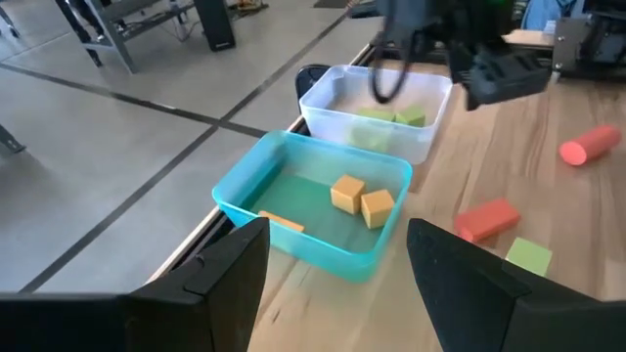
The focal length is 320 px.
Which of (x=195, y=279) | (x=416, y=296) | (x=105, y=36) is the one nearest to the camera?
(x=195, y=279)

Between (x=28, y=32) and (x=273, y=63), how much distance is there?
371.4cm

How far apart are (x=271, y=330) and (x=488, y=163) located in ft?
1.072

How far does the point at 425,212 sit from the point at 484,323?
1.011 ft

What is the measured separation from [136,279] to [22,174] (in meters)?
1.484

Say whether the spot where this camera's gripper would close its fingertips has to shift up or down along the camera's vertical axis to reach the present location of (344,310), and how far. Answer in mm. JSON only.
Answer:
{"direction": "down", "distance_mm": 104}

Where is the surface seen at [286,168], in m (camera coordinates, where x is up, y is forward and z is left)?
(0.014, 0.437, 0.040)

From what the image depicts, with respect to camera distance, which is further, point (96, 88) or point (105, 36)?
point (105, 36)

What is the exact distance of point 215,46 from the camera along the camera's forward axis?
3258mm

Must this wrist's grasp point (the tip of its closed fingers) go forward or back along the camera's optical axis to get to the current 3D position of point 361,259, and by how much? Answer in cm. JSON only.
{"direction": "forward", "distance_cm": 15.8}

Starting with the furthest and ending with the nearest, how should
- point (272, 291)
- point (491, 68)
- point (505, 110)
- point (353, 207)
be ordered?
1. point (505, 110)
2. point (353, 207)
3. point (272, 291)
4. point (491, 68)

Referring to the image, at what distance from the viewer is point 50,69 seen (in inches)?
136.85

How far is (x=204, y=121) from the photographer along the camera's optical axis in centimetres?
228.7

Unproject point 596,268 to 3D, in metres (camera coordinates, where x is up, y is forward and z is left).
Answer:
(-0.083, 0.291, -0.261)

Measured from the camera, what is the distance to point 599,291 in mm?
276

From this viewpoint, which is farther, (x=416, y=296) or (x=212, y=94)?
(x=212, y=94)

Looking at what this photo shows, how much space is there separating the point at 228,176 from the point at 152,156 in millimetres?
1969

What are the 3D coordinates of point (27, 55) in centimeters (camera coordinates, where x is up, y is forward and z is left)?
(153.3, 389.2, 356.2)

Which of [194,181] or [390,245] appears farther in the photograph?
[194,181]

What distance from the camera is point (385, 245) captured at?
1.111 feet

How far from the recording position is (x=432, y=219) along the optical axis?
0.355 metres

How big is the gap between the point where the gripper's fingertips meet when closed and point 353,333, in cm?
20.8

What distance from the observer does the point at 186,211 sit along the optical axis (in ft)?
5.430

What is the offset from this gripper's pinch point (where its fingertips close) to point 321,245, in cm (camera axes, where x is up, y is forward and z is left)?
(-4.0, 17.1, 0.5)

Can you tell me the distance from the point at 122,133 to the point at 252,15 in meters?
2.389

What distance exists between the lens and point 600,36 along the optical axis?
473 millimetres

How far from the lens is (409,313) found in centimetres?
28.6
